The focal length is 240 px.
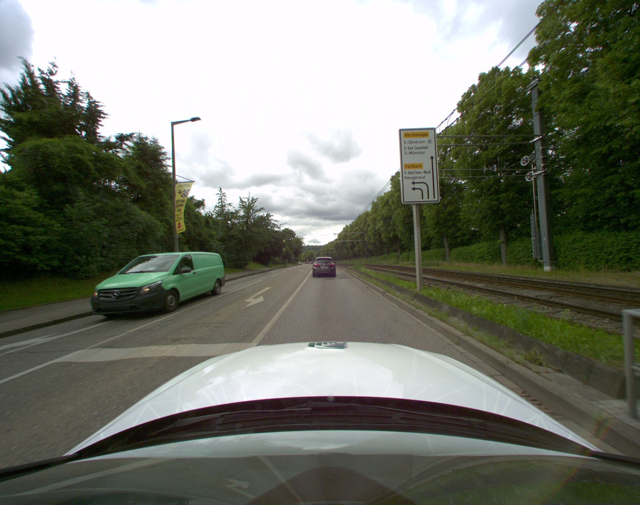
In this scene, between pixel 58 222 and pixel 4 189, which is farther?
pixel 58 222

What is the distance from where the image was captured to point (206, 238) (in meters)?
24.5

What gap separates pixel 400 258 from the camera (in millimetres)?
40949

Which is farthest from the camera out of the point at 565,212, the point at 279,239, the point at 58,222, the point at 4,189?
the point at 279,239

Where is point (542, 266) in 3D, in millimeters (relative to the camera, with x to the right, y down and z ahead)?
(13680, 957, 15041)

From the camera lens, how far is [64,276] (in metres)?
10.9

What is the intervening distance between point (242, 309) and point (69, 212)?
12.5 meters

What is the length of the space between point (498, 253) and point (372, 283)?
522 inches

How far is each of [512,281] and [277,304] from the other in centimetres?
1031

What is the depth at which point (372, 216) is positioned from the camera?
55475 millimetres

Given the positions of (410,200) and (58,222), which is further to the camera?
(58,222)

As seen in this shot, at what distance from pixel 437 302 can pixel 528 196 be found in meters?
16.0

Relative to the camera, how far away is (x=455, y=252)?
80.6 ft

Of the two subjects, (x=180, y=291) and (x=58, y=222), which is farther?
(x=58, y=222)

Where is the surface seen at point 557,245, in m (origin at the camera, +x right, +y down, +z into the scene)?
(13.54, -0.34, 13.93)

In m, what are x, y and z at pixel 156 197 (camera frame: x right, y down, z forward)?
(-14.09, -4.41, 20.08)

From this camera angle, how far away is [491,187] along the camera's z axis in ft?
57.2

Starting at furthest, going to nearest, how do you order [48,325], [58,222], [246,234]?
[246,234] → [58,222] → [48,325]

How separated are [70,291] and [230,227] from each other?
2581 cm

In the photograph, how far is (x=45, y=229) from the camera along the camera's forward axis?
9.95m

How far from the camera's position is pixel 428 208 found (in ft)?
86.4

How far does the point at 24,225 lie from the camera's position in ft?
30.2

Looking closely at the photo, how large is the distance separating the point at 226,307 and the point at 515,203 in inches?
757
